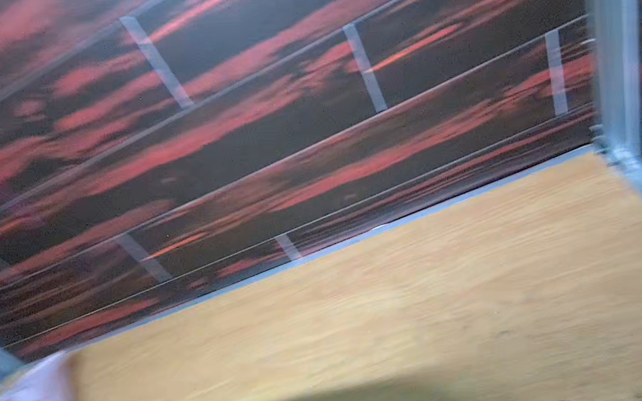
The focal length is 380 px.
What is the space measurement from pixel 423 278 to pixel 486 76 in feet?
0.838

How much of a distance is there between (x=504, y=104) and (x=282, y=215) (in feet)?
1.161

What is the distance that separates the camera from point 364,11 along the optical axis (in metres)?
0.442

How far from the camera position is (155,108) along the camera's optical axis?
0.519 meters

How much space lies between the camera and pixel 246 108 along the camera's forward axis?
0.511 metres

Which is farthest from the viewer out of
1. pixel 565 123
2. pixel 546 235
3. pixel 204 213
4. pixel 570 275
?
pixel 204 213

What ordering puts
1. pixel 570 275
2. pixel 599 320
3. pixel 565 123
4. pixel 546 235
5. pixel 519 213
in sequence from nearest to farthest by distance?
pixel 599 320, pixel 570 275, pixel 546 235, pixel 519 213, pixel 565 123

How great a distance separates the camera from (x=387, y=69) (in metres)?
0.476

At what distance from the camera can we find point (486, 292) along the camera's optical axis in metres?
0.399

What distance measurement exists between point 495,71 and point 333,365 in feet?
1.292

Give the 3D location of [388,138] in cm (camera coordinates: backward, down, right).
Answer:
(-52.5, -8.0, 9.7)

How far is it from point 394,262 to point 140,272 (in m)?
0.446

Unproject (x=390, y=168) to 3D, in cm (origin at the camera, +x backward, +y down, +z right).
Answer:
(-55.0, -4.3, 10.4)

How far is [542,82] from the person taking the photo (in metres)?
0.474

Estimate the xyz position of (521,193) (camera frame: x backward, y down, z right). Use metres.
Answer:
(-0.482, -0.009, 0.268)

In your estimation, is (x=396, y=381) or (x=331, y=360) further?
(x=331, y=360)

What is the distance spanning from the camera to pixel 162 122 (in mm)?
529

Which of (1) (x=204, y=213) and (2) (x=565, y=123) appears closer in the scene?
(2) (x=565, y=123)

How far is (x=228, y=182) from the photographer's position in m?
0.575

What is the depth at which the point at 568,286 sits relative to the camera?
0.357 meters

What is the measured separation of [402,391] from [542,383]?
0.128m

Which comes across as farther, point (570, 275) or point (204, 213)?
point (204, 213)

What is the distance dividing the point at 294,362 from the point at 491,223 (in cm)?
29.6
